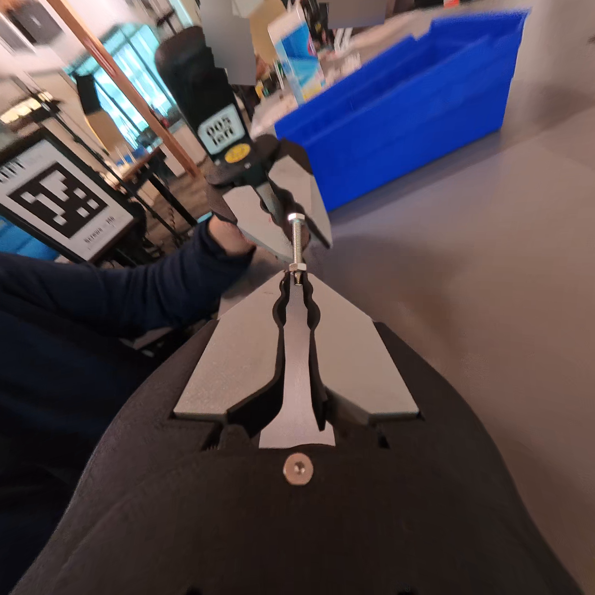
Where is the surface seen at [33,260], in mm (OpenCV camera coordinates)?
(-372, -52, 352)

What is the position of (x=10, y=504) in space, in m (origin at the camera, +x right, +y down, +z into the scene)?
(-0.264, 0.191, 0.229)

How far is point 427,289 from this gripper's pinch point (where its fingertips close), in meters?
0.135

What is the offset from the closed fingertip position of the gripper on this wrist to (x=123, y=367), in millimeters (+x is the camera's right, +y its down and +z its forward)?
(-244, 113, 198)

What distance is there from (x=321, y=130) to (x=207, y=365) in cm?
51.1

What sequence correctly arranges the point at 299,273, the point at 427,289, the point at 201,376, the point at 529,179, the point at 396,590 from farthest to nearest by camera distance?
the point at 529,179 > the point at 427,289 > the point at 299,273 > the point at 201,376 > the point at 396,590

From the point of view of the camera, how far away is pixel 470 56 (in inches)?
9.72

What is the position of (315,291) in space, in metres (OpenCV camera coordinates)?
(0.008, -0.003, 0.114)

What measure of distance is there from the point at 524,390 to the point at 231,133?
0.297 metres

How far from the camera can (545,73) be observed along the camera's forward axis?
333 mm

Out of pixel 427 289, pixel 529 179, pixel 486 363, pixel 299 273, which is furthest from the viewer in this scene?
pixel 529 179

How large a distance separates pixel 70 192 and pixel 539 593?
40.21 inches

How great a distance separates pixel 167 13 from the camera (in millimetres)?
3516

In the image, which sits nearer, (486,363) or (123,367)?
(486,363)

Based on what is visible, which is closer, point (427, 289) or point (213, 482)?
point (213, 482)

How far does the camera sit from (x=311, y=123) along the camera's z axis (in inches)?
17.80

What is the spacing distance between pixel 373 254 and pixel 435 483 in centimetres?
25.3

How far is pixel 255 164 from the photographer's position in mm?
214

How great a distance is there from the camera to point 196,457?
5.1cm

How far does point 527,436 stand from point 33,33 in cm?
679.2

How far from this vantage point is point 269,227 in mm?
176

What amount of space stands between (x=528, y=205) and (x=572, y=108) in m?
0.159

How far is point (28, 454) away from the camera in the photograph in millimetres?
258

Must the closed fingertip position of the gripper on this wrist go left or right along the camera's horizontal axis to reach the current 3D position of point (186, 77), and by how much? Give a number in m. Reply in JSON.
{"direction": "left", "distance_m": 0.079}

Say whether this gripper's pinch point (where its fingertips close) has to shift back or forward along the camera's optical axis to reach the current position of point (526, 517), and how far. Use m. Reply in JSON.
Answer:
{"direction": "back", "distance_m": 0.106}

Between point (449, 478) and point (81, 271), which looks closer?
point (449, 478)

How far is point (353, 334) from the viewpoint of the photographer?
90mm
